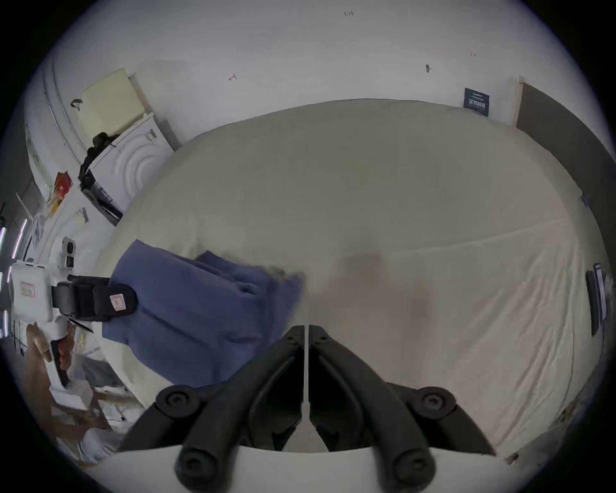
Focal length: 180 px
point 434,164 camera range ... 10.8 in.
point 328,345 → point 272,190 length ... 11.2 in.
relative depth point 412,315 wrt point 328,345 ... 3.0 in.
